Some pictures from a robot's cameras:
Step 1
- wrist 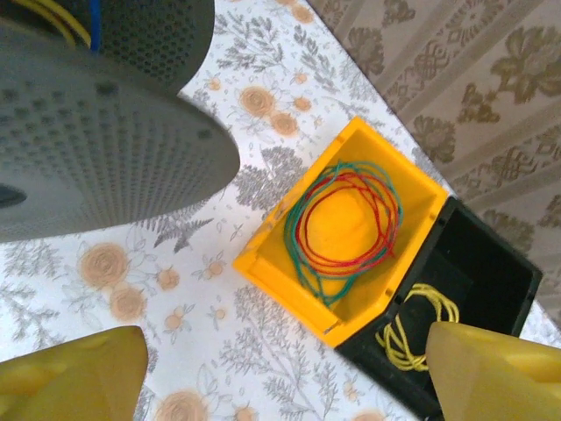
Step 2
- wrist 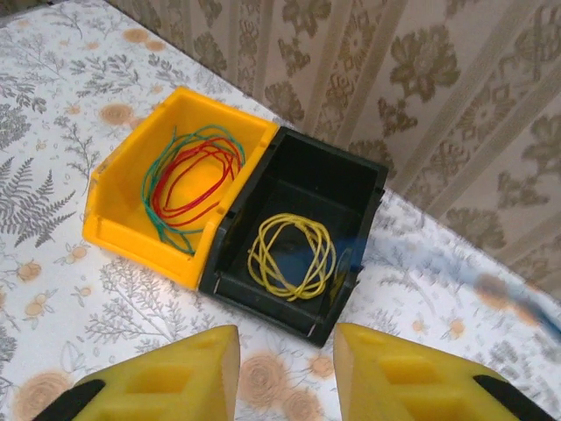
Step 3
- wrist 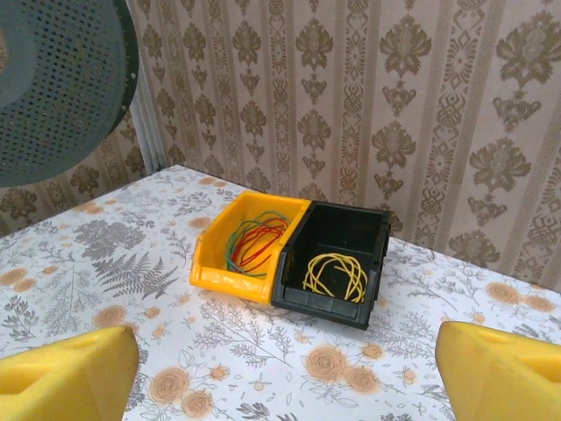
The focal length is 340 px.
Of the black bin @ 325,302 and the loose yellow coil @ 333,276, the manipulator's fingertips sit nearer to the black bin.
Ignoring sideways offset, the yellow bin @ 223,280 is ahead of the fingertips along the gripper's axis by 30 cm.
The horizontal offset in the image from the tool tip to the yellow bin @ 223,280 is 8 cm to the left.
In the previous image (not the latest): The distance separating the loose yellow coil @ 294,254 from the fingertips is 27 cm.
